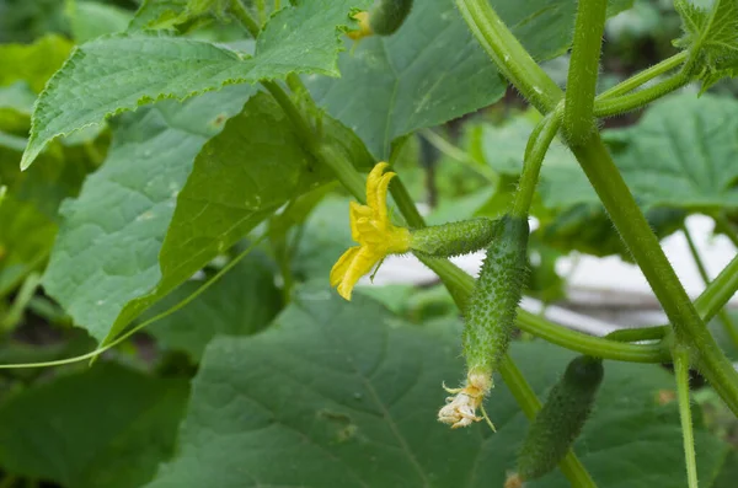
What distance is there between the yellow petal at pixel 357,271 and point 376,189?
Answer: 2.5 cm.
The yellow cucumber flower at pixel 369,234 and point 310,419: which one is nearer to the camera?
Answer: The yellow cucumber flower at pixel 369,234.
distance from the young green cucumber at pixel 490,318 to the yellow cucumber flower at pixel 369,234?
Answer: 4.6 cm.
